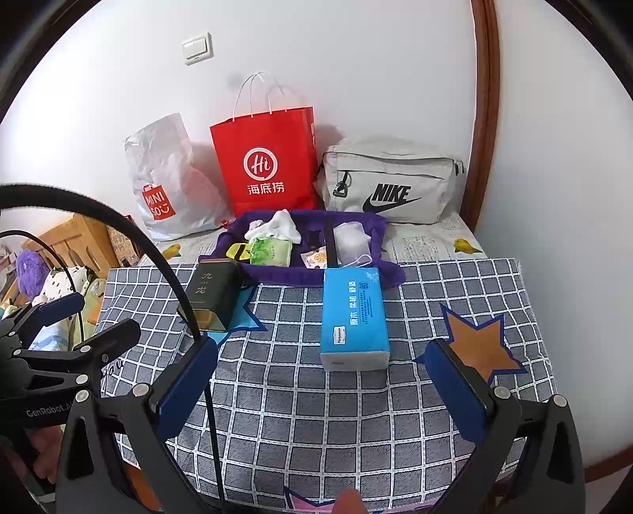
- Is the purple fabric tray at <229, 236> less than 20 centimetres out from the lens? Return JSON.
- {"estimate": false}
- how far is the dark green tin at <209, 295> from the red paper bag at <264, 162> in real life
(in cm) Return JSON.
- {"estimate_cm": 33.6}
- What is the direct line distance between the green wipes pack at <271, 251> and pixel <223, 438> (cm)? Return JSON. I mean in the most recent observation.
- {"estimate_cm": 32.3}
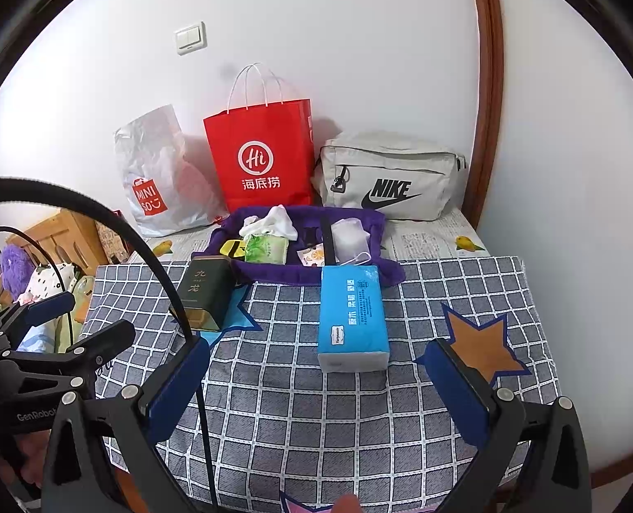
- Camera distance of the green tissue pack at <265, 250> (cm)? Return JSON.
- {"estimate_cm": 44.3}
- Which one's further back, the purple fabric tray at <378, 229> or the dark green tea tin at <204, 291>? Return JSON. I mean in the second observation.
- {"estimate": "purple fabric tray"}
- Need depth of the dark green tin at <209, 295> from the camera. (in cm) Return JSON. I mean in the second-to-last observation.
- {"estimate_cm": 36.0}
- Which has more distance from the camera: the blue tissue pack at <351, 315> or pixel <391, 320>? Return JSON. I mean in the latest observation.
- {"estimate": "pixel <391, 320>"}
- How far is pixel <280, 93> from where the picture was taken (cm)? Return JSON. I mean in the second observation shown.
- {"estimate_cm": 55.8}
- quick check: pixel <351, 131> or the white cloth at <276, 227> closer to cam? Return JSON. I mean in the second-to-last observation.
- {"estimate": "white cloth at <276, 227>"}
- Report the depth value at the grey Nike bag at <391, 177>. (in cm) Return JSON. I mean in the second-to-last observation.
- {"estimate_cm": 52.5}
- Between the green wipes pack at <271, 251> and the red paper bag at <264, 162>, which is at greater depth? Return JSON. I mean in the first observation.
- {"estimate": "red paper bag"}
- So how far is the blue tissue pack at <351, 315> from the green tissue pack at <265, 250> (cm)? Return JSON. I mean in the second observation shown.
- {"estimate_cm": 20.6}
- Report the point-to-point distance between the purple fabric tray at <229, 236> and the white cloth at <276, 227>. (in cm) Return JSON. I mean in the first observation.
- {"estimate_cm": 11.6}
